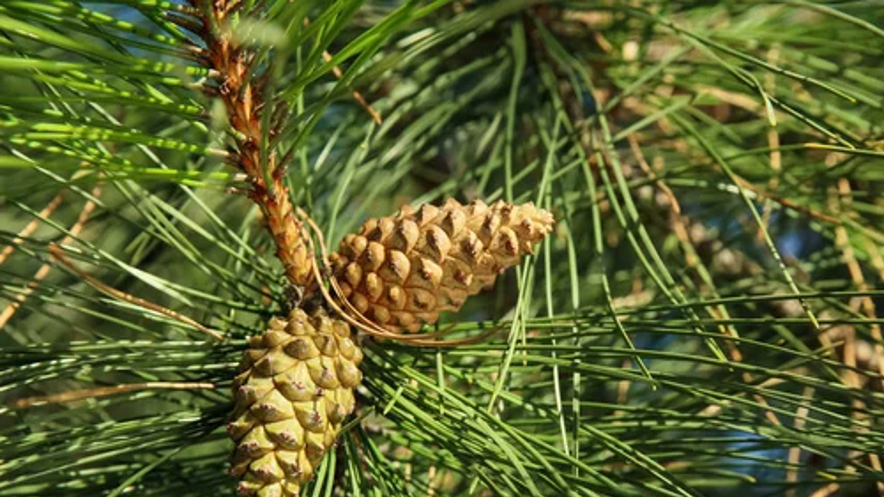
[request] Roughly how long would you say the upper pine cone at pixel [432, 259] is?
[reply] roughly 3 inches
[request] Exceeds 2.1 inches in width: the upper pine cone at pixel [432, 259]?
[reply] no
